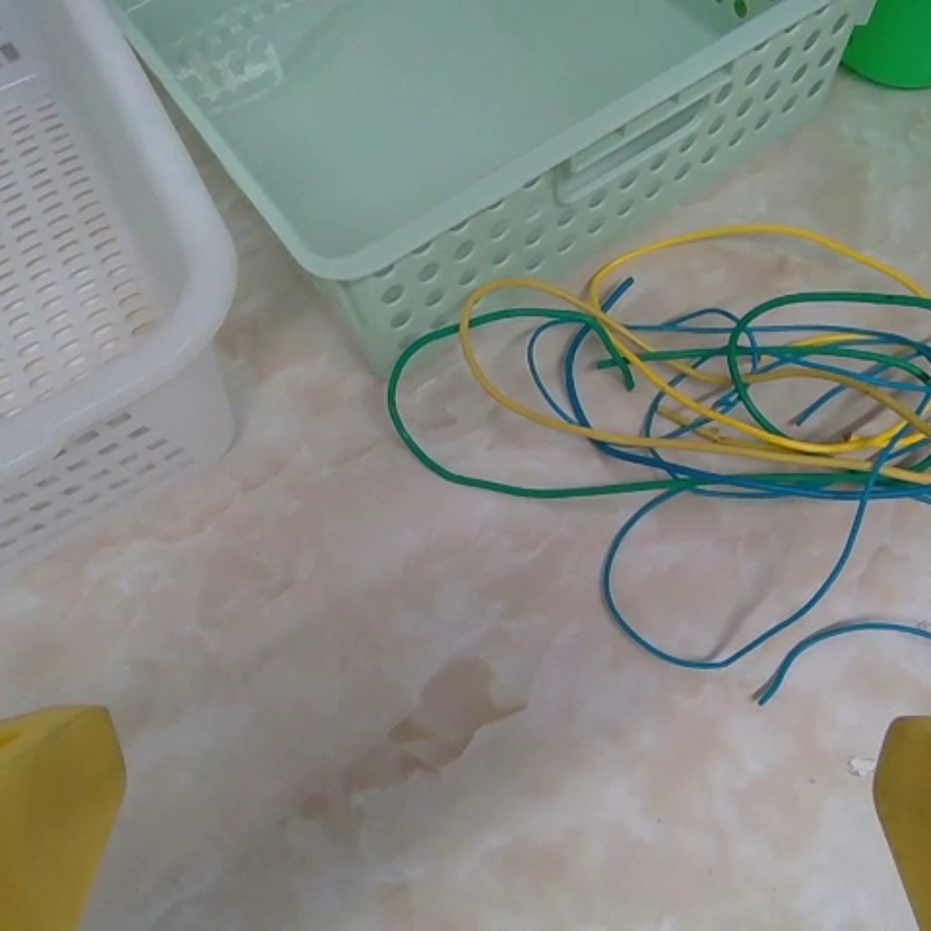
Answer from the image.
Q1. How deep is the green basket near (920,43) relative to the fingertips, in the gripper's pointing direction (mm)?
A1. 295 mm.

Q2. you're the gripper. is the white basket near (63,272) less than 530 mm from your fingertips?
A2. Yes.

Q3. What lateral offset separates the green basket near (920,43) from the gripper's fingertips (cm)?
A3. Right 17.7 cm.

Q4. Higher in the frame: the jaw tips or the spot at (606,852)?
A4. The jaw tips.

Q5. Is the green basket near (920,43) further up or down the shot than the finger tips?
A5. Up.

